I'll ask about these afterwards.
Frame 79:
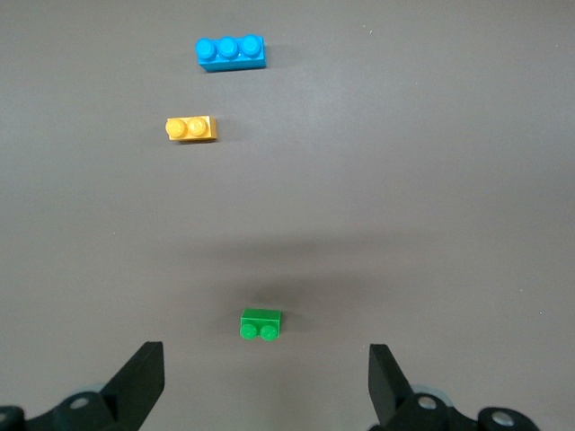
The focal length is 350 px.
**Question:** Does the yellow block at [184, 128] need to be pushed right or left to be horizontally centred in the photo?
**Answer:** Right

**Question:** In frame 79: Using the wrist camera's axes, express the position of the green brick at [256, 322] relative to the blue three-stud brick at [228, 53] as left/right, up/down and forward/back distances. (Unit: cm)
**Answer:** Right by 3.1 centimetres; down by 39.4 centimetres; forward by 7.6 centimetres

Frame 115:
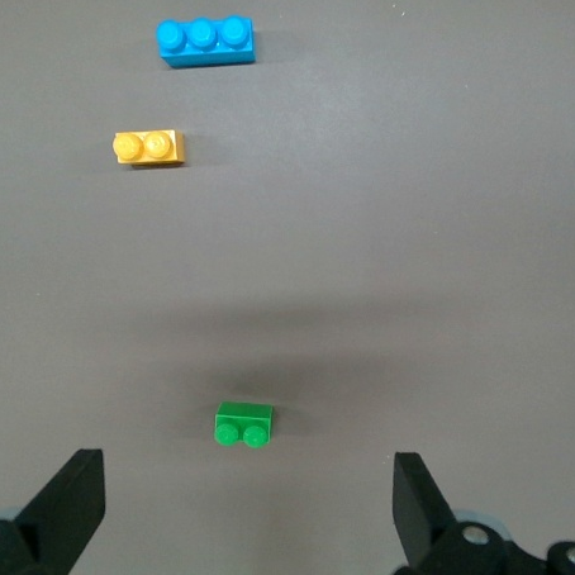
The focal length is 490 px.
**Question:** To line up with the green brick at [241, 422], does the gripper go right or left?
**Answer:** Left

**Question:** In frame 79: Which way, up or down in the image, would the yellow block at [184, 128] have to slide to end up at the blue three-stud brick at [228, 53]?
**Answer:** Up

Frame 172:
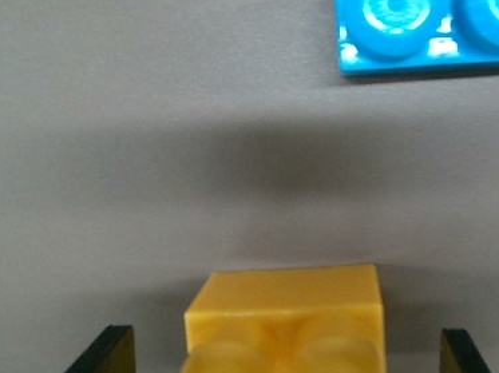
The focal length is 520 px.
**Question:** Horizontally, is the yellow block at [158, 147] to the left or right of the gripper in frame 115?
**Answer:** Left

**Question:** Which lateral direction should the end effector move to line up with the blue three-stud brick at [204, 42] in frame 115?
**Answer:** Left

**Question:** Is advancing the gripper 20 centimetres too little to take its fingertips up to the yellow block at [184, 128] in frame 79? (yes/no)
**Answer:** Yes

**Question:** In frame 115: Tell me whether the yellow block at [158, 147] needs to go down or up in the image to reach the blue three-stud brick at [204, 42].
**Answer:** Up

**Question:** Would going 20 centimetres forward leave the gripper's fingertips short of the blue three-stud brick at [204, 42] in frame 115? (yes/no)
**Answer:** Yes

